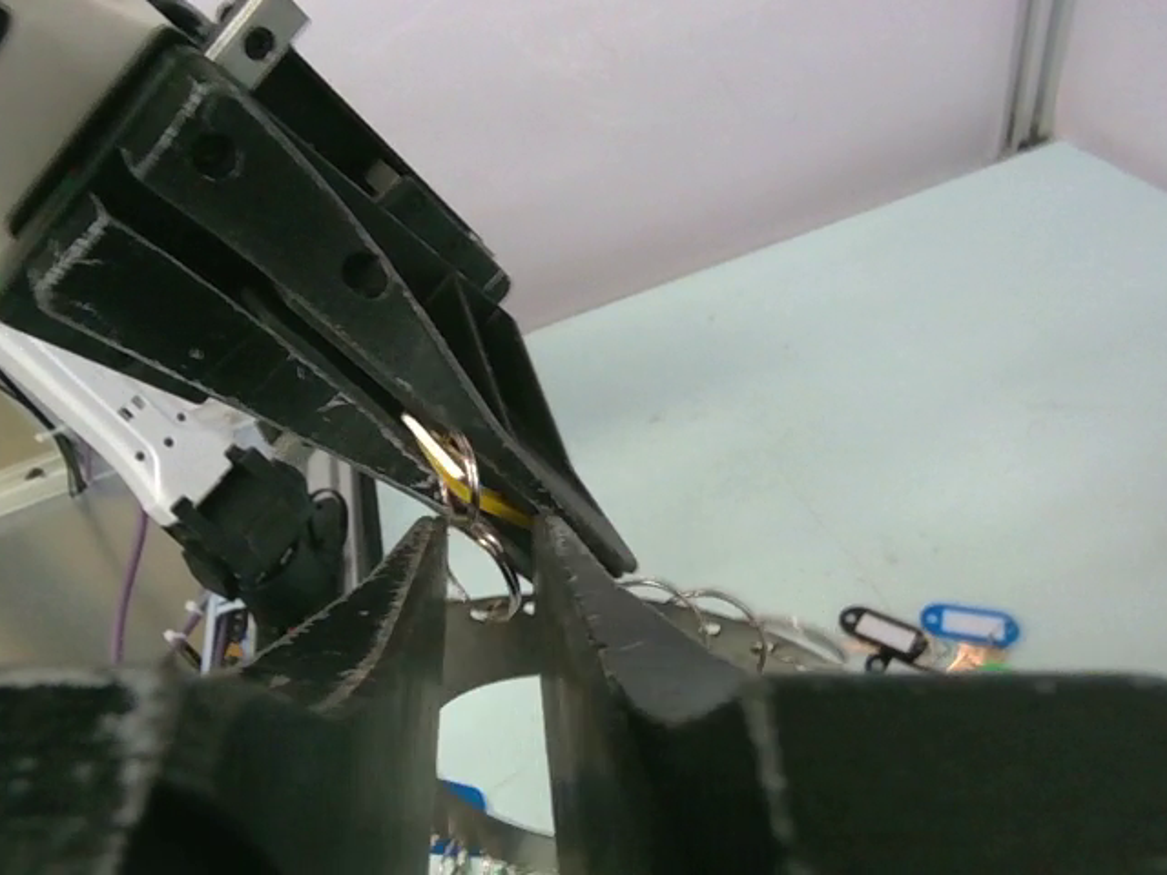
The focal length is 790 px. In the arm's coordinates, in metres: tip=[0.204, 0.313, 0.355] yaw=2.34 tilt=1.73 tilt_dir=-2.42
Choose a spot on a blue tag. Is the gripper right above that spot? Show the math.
Blue tag: at (967, 624)
Spot straight below the gripper: (504, 561)
Offset right in the image ≈ 0.183 m
Offset up in the image ≈ 0.163 m (measured parallel to the ground, though from here the point appears below the landing spot)
Image right, in the arm's axes = (cos(yaw), sin(yaw)) = (cos(2.34), sin(2.34)) = (-0.696, 0.718)
Image up, in the arm's axes = (-sin(yaw), cos(yaw)) = (-0.718, -0.696)
Move = offset right * image right + offset up * image up = 0.183 * (-0.696, 0.718) + 0.163 * (-0.718, -0.696) = (-0.244, 0.018) m
New position = tip + move = (0.204, 0.313) + (-0.244, 0.018) = (-0.040, 0.331) m
Length of the move = sqrt((-0.244)^2 + 0.018^2) = 0.245 m
Lined up (within 0.02 m)? 0.245 >= 0.02, so no
